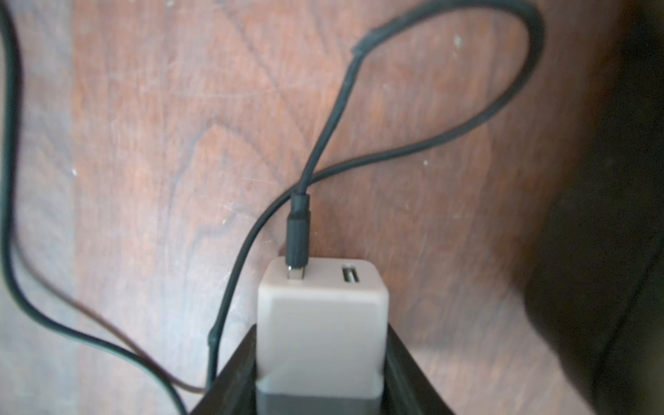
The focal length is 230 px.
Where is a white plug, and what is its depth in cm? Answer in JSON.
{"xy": [321, 327], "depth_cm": 6.9}
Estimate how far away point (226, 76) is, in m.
0.081
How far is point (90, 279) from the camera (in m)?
0.095
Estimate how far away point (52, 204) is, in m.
0.089
